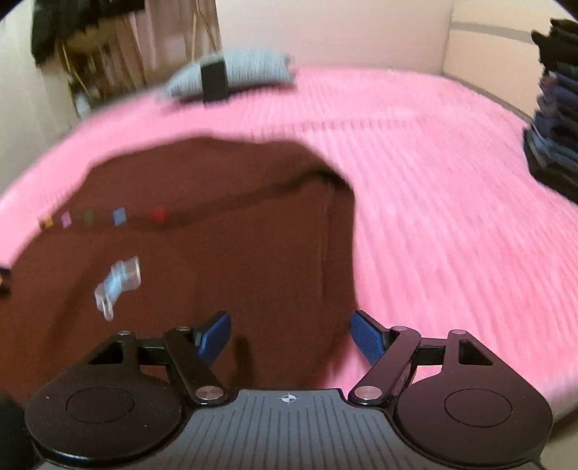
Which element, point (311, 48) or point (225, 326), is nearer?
point (225, 326)

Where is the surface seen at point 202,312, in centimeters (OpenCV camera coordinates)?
(-6.8, 4.7, 19.5)

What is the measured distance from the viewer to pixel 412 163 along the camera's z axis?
12.88 inches

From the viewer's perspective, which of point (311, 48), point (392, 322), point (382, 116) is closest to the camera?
point (392, 322)

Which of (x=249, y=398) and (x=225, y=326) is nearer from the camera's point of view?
(x=249, y=398)

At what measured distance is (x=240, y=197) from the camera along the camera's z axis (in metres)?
0.292

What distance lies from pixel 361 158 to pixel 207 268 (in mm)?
250

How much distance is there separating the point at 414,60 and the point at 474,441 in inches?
57.38

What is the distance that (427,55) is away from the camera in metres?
0.928

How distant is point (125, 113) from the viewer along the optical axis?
88.9cm

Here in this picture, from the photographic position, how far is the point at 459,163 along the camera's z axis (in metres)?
0.324

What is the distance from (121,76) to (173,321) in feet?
7.130

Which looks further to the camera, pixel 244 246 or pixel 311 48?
pixel 311 48

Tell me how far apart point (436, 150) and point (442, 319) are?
11.87 inches

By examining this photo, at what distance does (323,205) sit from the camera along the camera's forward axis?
0.894 ft

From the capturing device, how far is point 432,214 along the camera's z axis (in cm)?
25.0

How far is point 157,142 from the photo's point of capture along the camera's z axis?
0.491 metres

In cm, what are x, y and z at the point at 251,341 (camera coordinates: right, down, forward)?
(-2.7, 6.2, 17.5)

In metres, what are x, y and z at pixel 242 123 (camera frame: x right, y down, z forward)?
(-0.099, -0.262, 0.500)

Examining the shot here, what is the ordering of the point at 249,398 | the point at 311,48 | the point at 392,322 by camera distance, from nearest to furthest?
the point at 249,398 < the point at 392,322 < the point at 311,48

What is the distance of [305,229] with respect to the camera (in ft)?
0.820

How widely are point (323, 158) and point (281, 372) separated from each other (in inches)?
10.39
